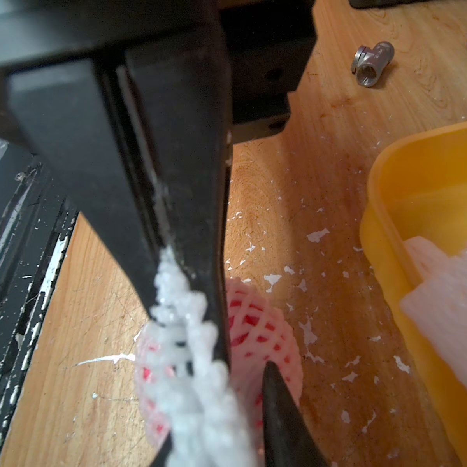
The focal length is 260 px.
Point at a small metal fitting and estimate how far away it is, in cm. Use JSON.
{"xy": [371, 60], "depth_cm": 27.7}
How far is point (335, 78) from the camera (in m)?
0.301
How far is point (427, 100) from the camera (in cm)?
26.7
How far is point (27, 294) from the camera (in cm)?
23.3
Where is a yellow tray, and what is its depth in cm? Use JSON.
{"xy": [441, 179], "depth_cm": 20.3}
